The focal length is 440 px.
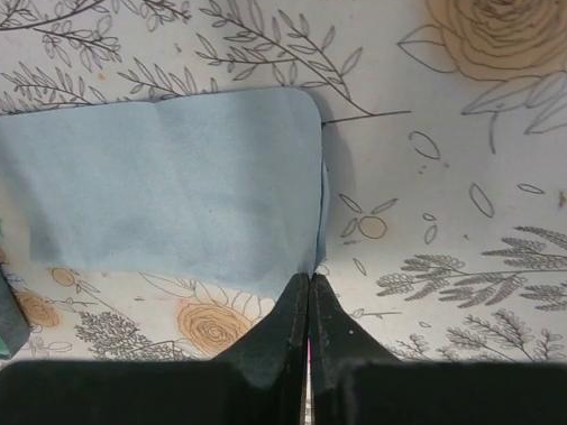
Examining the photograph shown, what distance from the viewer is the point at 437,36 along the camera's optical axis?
10.6 centimetres

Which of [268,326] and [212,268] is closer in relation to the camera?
[268,326]

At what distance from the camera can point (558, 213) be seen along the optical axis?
122 mm

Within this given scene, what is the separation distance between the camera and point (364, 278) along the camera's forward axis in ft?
0.519

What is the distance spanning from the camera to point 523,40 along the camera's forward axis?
0.101 m

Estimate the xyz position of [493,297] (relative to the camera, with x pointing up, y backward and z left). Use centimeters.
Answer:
(-2.9, -14.6, -7.3)

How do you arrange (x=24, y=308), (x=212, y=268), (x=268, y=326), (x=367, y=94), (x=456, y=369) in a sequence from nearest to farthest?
(x=456, y=369) → (x=268, y=326) → (x=367, y=94) → (x=212, y=268) → (x=24, y=308)

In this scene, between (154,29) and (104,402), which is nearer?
(104,402)

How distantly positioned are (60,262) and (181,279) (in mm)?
61

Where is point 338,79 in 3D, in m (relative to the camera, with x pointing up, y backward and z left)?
(0.036, -0.120, -0.015)

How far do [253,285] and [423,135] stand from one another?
9.0 cm

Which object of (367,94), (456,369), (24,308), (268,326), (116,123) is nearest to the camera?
(456,369)

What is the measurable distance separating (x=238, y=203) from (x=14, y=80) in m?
0.084

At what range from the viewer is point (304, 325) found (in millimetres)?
101

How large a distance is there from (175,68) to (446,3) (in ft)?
0.250

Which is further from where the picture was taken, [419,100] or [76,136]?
[76,136]

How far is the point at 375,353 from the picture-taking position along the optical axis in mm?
79

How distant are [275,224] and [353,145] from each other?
0.042m

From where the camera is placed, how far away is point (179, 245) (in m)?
0.174

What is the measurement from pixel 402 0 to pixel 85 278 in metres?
0.178

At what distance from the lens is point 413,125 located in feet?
0.395

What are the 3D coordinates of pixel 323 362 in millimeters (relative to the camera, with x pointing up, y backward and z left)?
(-26, -75, -7)

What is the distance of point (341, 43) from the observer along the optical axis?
0.374 feet
